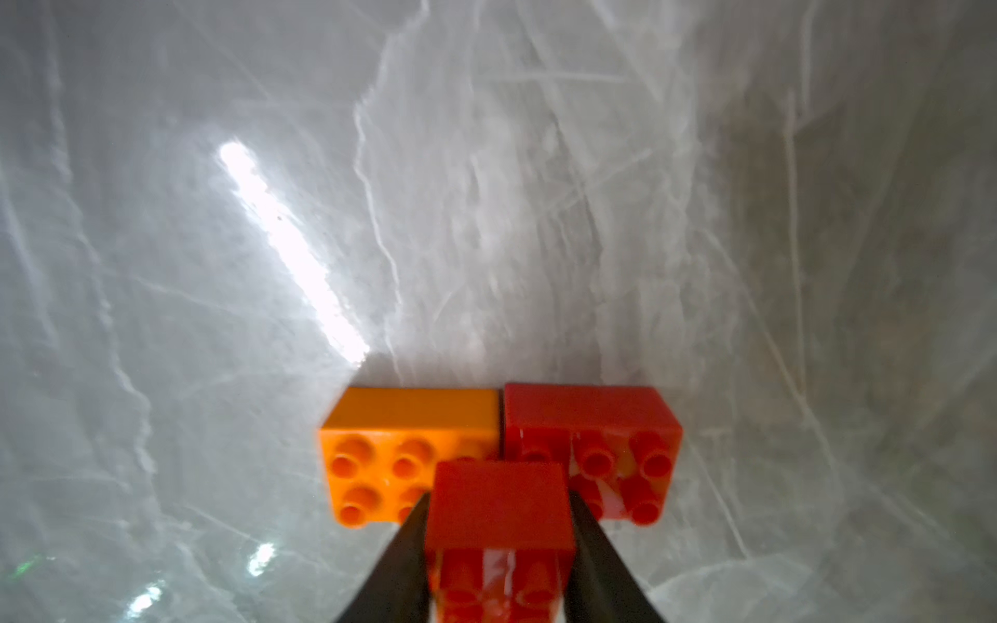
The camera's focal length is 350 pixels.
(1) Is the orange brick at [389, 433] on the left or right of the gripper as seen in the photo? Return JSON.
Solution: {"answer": "left"}
